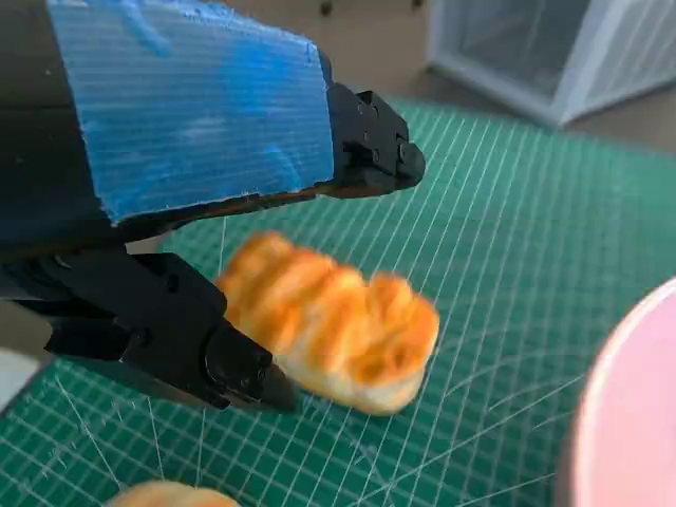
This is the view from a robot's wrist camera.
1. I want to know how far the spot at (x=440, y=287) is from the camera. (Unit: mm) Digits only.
239
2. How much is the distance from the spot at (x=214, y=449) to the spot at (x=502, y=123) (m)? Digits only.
0.309
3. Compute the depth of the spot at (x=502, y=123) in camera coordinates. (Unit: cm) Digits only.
33.3
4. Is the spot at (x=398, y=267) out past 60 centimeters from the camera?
No
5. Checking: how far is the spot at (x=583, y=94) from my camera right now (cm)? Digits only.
132.5
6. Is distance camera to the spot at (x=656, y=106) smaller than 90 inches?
Yes
